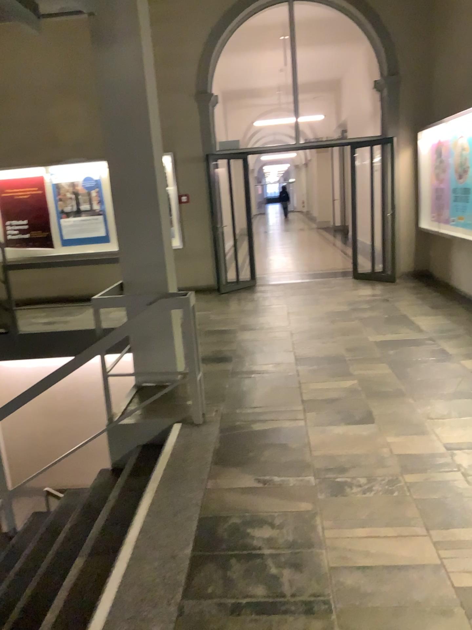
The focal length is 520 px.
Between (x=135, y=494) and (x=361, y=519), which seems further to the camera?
(x=135, y=494)

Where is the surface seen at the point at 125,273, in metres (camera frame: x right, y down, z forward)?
(-0.88, -0.28, 4.21)

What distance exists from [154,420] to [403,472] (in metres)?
1.77

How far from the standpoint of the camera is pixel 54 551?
2955 mm

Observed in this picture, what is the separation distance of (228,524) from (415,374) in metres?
2.31

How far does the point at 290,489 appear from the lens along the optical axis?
2.70m

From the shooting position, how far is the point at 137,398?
13.3 feet

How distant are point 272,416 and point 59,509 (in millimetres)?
1578

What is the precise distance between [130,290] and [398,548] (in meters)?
2.78

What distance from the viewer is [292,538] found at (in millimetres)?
2311

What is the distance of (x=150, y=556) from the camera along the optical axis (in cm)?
227

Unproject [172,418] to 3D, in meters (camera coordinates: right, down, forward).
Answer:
(-0.45, 0.79, 3.74)

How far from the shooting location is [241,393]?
160 inches

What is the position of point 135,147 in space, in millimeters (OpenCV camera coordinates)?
(-762, -1224, 4004)

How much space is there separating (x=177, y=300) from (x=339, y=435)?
142cm

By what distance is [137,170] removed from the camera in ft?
13.3

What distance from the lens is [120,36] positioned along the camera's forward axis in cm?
382

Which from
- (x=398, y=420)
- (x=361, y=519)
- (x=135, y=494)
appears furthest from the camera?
(x=398, y=420)

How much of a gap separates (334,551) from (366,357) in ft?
8.60

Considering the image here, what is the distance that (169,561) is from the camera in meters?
2.23

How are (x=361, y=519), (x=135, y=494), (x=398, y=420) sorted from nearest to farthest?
(x=361, y=519) < (x=135, y=494) < (x=398, y=420)

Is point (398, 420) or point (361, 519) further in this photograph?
point (398, 420)
